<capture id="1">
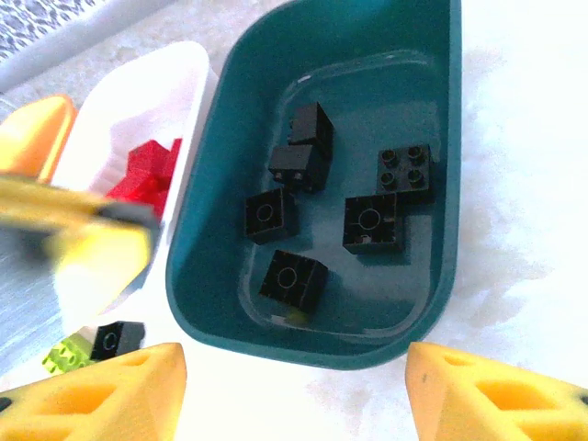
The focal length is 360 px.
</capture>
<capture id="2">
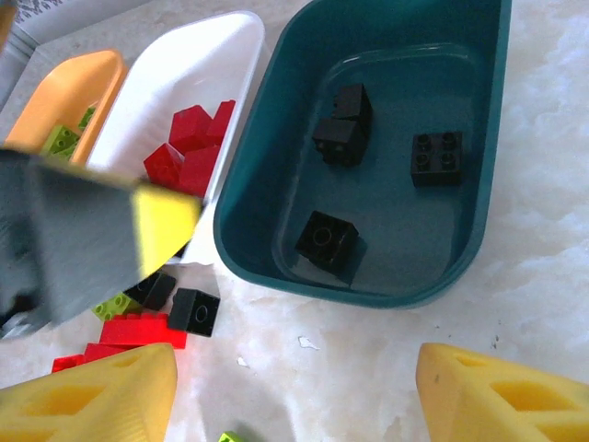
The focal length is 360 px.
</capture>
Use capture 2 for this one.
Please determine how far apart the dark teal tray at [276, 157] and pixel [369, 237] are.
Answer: I'd say 9.9 cm.
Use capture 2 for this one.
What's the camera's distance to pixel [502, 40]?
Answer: That's 21.1 cm.
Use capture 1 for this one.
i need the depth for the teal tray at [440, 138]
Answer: That's 23.4 cm.
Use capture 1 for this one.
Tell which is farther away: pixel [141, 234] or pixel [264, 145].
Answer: It would be pixel [264, 145].
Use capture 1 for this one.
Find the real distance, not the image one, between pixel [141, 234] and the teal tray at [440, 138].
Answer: Somewhere around 19.0 cm.
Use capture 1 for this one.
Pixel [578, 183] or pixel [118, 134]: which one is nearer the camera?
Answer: That would be pixel [578, 183].
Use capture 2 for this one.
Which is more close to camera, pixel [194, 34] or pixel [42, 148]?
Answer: Pixel [194, 34] is closest.
